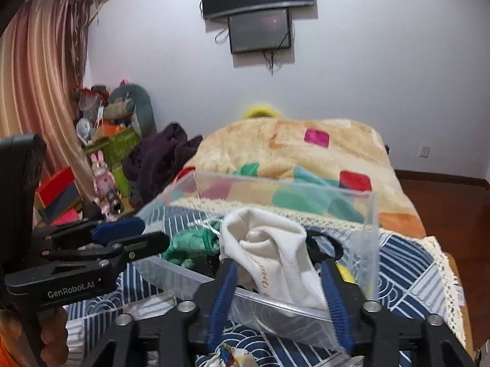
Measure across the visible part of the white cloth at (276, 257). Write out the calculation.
Physical size ≈ 5.6 cm
Opposite edges: (265, 295), (289, 219)
Size in the image = √((289 - 265)² + (295 - 219)²) = 80 px
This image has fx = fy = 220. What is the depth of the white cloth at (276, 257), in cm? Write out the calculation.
Depth = focal length · physical size / size in the image = 220 · 5.6 / 80 = 15.4 cm
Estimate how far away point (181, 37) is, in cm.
108.3
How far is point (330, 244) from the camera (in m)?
0.220
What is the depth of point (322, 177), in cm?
54.4
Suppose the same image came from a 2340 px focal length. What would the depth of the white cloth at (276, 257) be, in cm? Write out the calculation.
Depth = focal length · physical size / size in the image = 2340 · 5.6 / 80 = 163.8 cm
